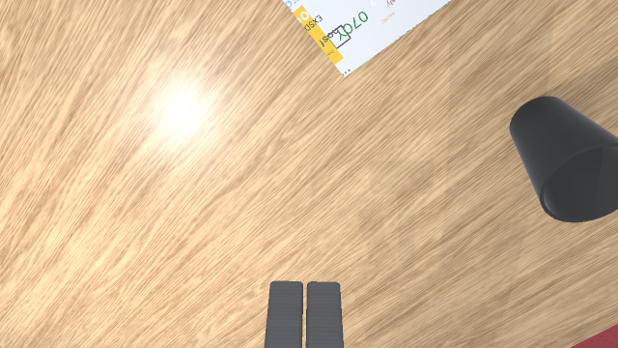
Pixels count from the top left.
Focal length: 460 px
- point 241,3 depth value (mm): 364
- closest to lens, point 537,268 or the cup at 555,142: cup at 555,142
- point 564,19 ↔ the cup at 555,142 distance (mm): 105
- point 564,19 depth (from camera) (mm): 375
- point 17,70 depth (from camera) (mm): 396
